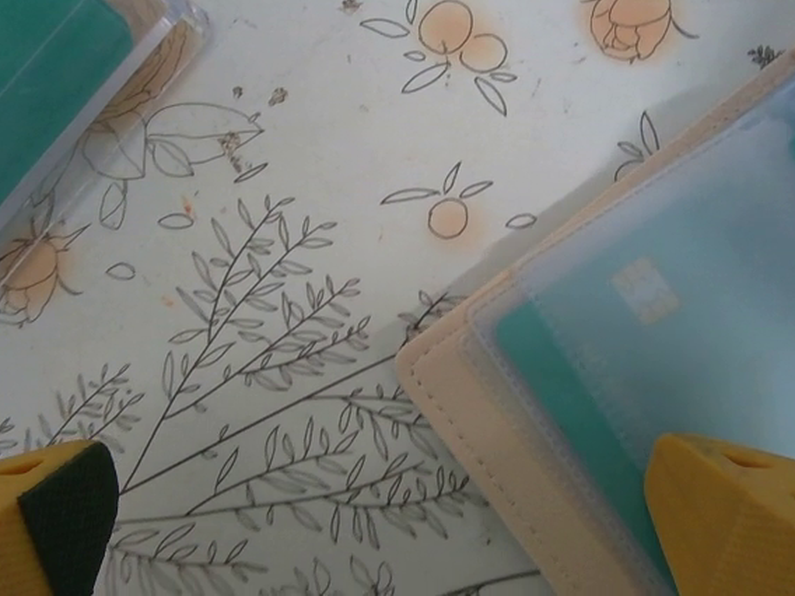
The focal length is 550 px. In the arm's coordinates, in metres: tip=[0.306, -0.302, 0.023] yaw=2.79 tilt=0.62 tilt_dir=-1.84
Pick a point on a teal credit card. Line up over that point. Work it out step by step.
Teal credit card: pixel (671, 316)
Spot straight below the gripper: (383, 451)
Offset right in the picture ≈ 0.055 m
Offset up in the picture ≈ 0.025 m
Picture right, in the arm's axes = (cos(yaw), sin(yaw)) = (cos(2.79), sin(2.79)) = (-0.939, 0.344)
Picture up, in the arm's axes = (-sin(yaw), cos(yaw)) = (-0.344, -0.939)
Move = offset right * picture right + offset up * picture up = 0.055 * (-0.939, 0.344) + 0.025 * (-0.344, -0.939) = (-0.060, -0.005) m
Goal = tip + move = (0.306, -0.302) + (-0.060, -0.005) = (0.246, -0.307) m
Length of the move = sqrt((-0.060)^2 + (-0.005)^2) = 0.060 m
Lined up already (within 0.02 m)? 0.060 >= 0.02, so no
